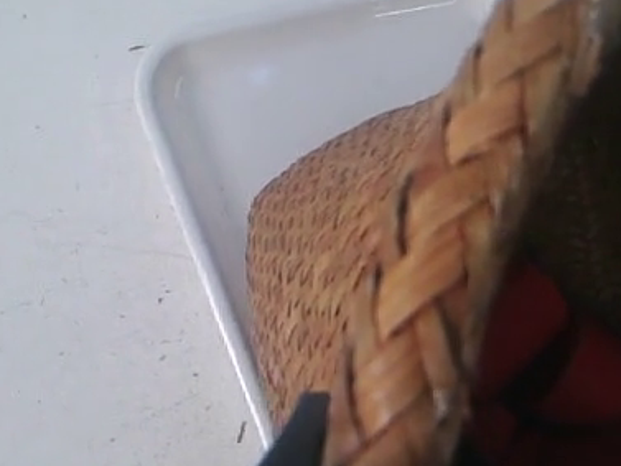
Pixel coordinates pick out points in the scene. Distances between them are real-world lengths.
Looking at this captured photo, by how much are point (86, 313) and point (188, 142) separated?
0.277 ft

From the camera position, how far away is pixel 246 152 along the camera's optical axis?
36.2 centimetres

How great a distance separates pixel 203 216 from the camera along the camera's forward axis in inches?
13.69

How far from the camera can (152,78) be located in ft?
1.178

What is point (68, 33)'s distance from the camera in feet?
1.166

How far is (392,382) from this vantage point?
7.3 cm

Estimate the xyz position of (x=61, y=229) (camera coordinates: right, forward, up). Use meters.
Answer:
(-0.099, 0.333, 0.001)

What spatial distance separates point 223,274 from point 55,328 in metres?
0.068

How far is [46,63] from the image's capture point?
350 mm

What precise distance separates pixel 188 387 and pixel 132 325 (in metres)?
0.034

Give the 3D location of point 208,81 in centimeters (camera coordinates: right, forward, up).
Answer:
(-4.5, 36.7, 6.8)

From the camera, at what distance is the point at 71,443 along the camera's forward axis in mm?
314

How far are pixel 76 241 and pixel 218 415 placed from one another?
0.091 metres

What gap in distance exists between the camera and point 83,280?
1.084ft

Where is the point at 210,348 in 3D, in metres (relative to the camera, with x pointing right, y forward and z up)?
(-0.041, 0.337, -0.048)

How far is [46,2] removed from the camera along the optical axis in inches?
14.03

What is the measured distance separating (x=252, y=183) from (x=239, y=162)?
0.011m

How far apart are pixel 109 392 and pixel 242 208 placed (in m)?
0.094
